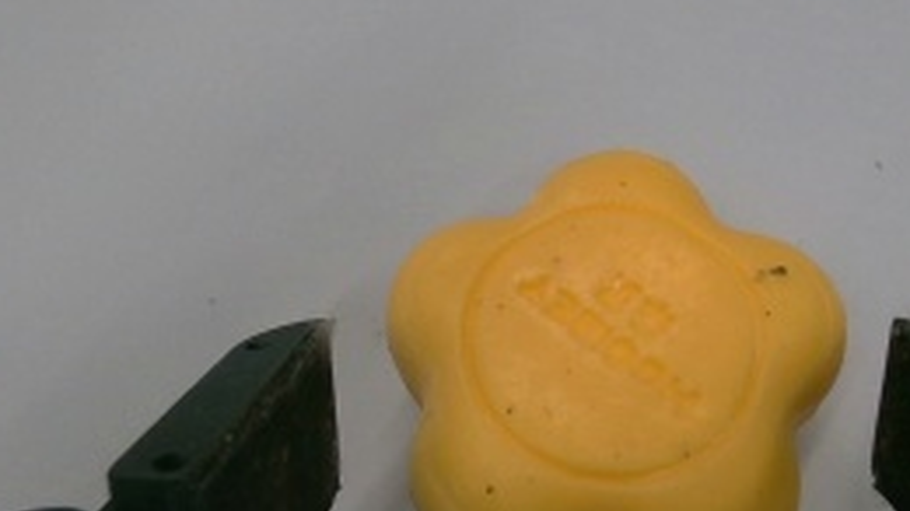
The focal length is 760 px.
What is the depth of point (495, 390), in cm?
9.7
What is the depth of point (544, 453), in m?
0.094
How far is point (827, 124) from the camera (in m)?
0.152
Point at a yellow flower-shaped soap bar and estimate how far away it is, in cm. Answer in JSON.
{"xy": [621, 330], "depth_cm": 10.0}
